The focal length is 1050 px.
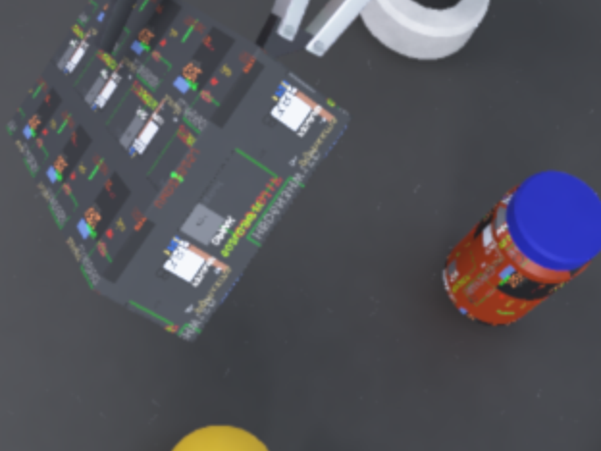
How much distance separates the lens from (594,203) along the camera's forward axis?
594 mm

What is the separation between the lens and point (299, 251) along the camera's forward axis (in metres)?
0.657

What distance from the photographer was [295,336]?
63.3 centimetres

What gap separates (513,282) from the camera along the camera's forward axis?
1.984ft

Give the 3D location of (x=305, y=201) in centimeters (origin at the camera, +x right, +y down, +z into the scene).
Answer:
(0.3, -1.5, 67.3)

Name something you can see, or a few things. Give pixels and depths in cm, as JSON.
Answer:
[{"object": "jar", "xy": [526, 247], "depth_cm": 57.9}]

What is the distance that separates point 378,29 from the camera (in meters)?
0.729

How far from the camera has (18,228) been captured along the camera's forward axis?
617mm

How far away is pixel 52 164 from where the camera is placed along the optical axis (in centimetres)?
41.3

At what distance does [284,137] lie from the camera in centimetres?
33.5
